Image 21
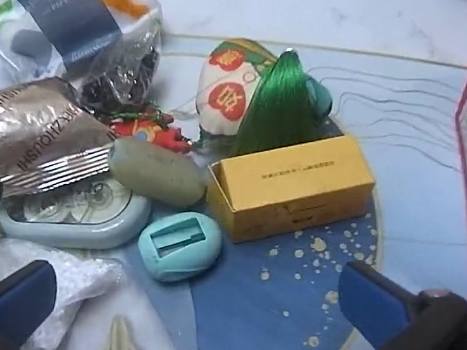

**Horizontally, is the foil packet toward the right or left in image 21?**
Left

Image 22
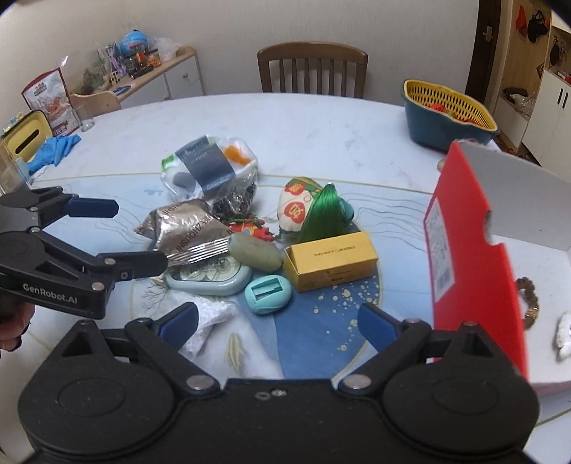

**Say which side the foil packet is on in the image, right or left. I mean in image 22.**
Left

